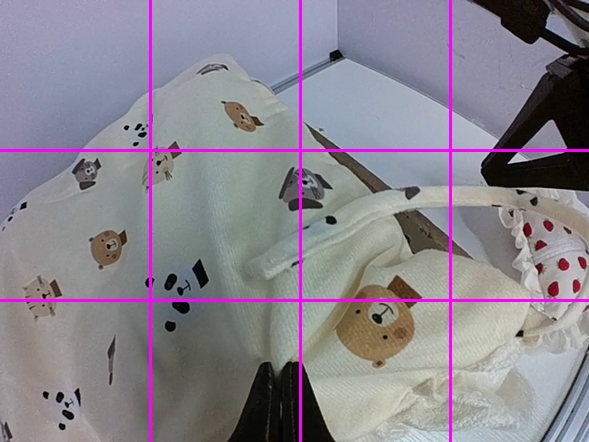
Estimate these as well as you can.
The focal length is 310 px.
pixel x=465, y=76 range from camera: 496 millimeters.
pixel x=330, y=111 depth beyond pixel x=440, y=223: 158 millimeters.
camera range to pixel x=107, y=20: 347 millimeters.
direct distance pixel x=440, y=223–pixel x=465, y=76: 320 millimeters.
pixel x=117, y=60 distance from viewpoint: 399 millimeters.
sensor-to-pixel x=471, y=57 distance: 458 millimeters.
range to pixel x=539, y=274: 298 millimeters.
